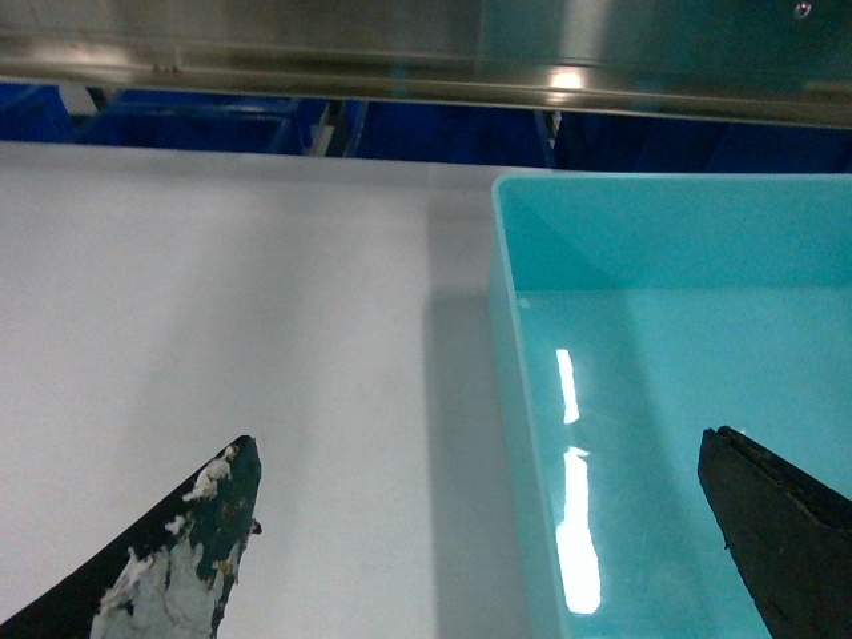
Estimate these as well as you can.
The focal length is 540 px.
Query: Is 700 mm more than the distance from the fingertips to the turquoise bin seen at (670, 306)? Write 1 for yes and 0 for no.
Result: 1
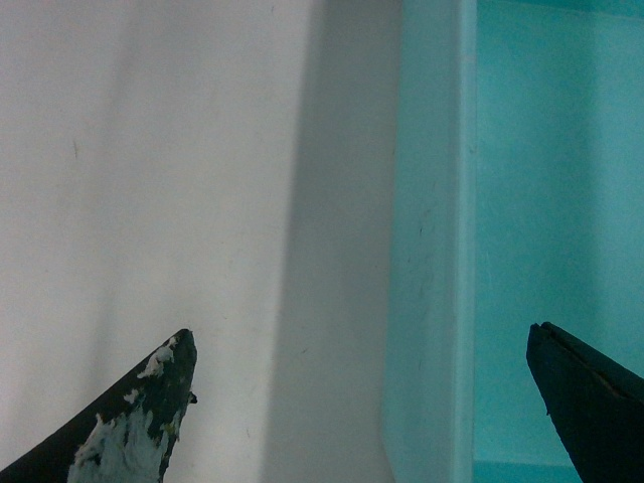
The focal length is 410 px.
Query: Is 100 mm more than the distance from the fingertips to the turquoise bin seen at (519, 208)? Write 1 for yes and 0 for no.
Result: 0
